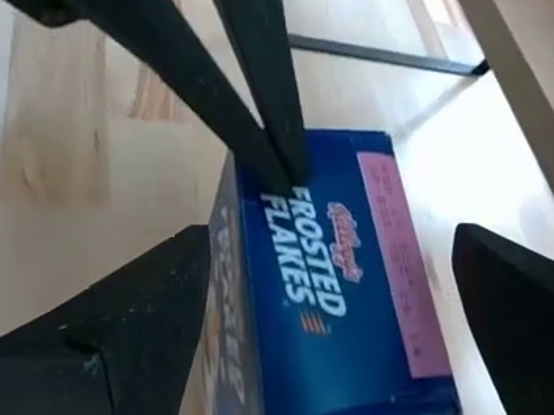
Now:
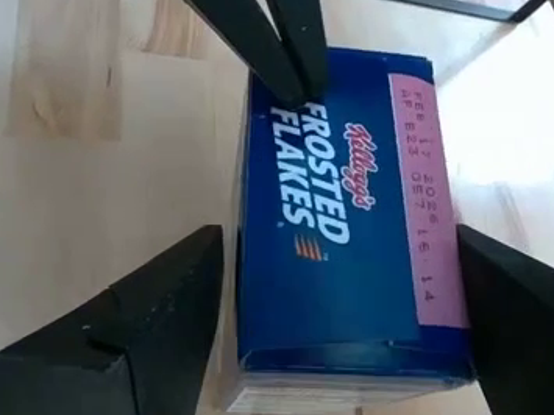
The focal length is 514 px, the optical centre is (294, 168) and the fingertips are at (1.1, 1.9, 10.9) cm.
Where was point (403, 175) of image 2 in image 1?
[382, 246]
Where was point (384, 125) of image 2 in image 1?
[360, 201]
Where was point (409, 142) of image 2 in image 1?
[383, 215]
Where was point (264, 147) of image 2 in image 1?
[260, 232]
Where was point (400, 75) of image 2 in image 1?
[366, 153]
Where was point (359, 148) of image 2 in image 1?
[342, 226]
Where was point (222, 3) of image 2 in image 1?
[213, 106]
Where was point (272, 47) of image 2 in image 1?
[256, 146]
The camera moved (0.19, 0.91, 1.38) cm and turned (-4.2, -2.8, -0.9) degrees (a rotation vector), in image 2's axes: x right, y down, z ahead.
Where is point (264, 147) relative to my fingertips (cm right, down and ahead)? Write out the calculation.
Match in image 1: (260, 232)
Lens distortion: small
Without the rotation = (260, 232) rotated by (4.2, 2.8, 0.9) degrees = (285, 194)
Parallax in y = 194 - 147 = 47 px
Pixels from centre = 194 - 168 = 26 px
Depth = (focal length × move down - pixels from centre × move ahead) / parallax = (514 × 0.91 - 26 × 1.38) / 47 = (467.74 - 35.88) / 47 = 431.86 / 47 = 9.2 cm
Right of the camera = (x - centre x) × depth / focal length = (264 - 294) × 9.2 / 514 = -0.5 cm
Down from the camera = (y - centre y) × depth / focal length = (147 - 168) × 9.2 / 514 = -0.4 cm
Offset = (right, down, depth) - fingertips = (-0.5, -0.4, 9.2) - (1.1, 1.9, 10.9) = (-1.6, -2.3, -1.7) cm
Would the fingertips close on that exact spot? no
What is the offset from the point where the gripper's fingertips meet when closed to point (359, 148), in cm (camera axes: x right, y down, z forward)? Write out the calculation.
Match in image 1: (342, 226)
Lens distortion: small
Without the rotation = (342, 226) rotated by (4.2, 2.8, 0.9) degrees = (367, 189)
Parallax in y = 189 - 148 = 41 px
Pixels from centre = 189 - 168 = 21 px
Depth = (focal length × move down - pixels from centre × move ahead) / parallax = (514 × 0.91 - 21 × 1.38) / 41 = (467.74 - 28.98) / 41 = 438.76 / 41 = 10.7 cm
Right of the camera = (x - centre x) × depth / focal length = (359 - 294) × 10.7 / 514 = 1.4 cm
Down from the camera = (y - centre y) × depth / focal length = (148 - 168) × 10.7 / 514 = -0.4 cm
Offset = (right, down, depth) - fingertips = (1.4, -0.4, 10.7) - (1.1, 1.9, 10.9) = (0.3, -2.3, -0.2) cm
Would the fingertips close on that exact spot? no
